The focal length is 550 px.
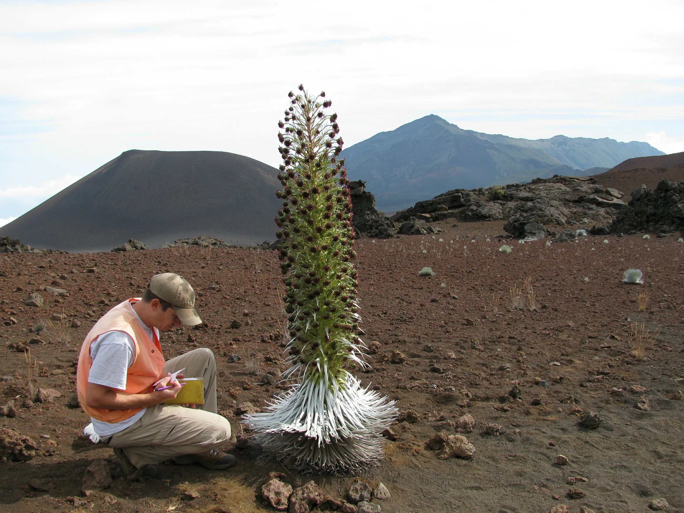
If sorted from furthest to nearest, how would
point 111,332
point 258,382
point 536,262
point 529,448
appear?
point 536,262 > point 258,382 > point 529,448 > point 111,332

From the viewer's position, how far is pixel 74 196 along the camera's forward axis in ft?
66.1

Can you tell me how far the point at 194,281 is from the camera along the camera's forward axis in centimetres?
829

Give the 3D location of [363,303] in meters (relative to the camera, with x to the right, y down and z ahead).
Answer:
(0.30, 0.64, 7.46)

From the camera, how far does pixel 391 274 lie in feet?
31.9

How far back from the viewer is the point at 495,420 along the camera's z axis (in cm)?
381

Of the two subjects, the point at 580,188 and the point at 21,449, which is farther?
the point at 580,188

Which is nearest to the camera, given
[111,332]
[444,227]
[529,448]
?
[111,332]

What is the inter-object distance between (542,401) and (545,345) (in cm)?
147

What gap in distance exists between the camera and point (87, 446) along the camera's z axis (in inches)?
128

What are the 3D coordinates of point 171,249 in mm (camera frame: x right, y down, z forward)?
(-3641, -139, 11626)

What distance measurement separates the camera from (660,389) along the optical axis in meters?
4.27

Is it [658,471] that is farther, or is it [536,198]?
[536,198]

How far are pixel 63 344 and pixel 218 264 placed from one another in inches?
191

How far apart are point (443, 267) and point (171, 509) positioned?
8.45m

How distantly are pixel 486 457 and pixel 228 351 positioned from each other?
2.77 metres

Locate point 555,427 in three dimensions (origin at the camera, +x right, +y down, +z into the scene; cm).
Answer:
(144, 115, 368)

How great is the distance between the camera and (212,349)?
5.31m

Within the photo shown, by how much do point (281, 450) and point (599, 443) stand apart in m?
1.99

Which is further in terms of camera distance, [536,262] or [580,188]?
[580,188]

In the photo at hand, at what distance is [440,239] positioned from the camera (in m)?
17.3

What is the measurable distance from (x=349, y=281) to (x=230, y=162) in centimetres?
1899

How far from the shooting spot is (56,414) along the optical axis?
12.0 feet
